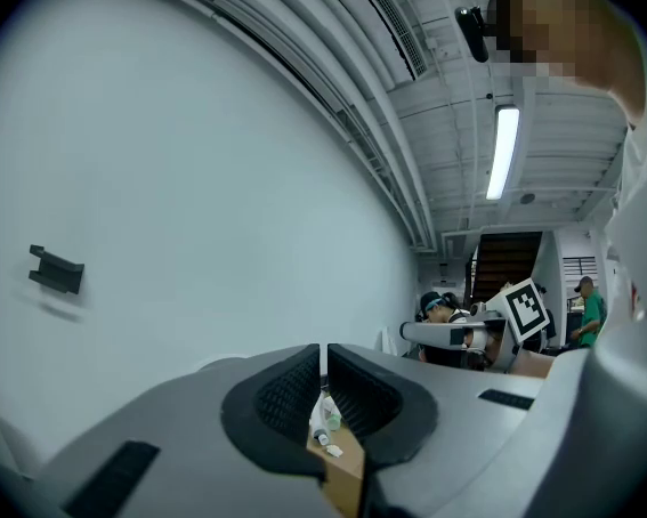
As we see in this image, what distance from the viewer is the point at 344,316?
1238 mm

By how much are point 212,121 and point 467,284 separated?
4.688m

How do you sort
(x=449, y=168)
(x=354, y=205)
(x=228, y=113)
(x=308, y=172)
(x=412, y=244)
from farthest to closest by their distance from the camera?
(x=412, y=244) → (x=449, y=168) → (x=354, y=205) → (x=308, y=172) → (x=228, y=113)

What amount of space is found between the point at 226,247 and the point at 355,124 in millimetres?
1415

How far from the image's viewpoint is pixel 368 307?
1.557 meters

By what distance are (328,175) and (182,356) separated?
131.4cm

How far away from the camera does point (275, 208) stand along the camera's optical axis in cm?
82.5

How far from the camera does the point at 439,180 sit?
1.892 metres

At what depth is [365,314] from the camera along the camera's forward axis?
151.7 centimetres

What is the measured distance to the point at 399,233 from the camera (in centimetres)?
250.5

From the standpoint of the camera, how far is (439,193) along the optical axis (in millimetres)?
2089

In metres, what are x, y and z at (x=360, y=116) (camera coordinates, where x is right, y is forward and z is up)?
(0.301, 1.166, 1.163)

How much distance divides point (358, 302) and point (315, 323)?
54.3cm

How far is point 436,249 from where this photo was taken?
308.6 centimetres

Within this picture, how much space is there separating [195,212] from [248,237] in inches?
9.34

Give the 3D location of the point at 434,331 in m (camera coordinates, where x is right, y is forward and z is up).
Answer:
(0.129, 0.172, -0.084)

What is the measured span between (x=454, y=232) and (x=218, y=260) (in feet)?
10.885

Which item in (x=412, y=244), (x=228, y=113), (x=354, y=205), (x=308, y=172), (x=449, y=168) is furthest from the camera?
(x=412, y=244)

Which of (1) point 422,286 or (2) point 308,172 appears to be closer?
(2) point 308,172

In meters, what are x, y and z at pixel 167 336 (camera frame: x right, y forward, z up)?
(-0.536, 0.437, -0.264)

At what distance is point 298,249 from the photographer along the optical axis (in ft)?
3.062

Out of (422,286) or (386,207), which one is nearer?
(386,207)

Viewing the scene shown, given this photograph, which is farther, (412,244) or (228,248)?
(412,244)
